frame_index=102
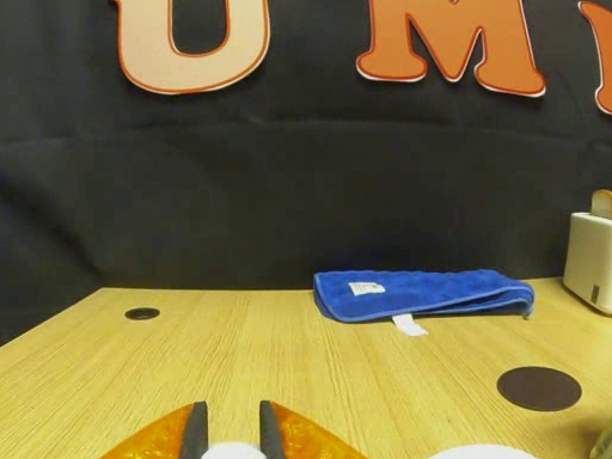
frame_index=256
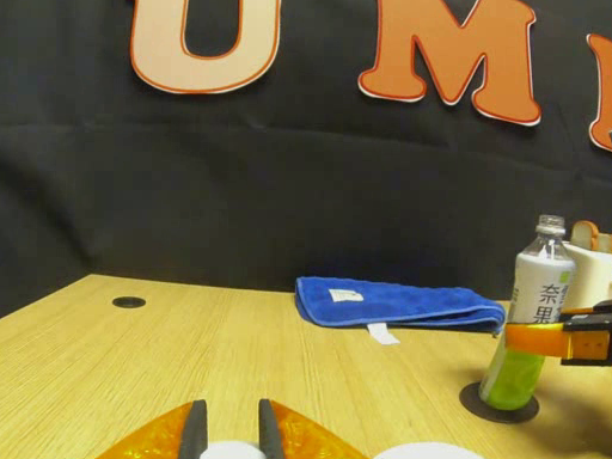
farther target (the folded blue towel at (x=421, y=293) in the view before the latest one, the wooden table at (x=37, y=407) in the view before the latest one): The folded blue towel.
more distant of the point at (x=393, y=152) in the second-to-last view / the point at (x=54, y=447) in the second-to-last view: The point at (x=393, y=152) in the second-to-last view.
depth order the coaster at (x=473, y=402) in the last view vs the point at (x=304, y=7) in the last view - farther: The point at (x=304, y=7) in the last view.
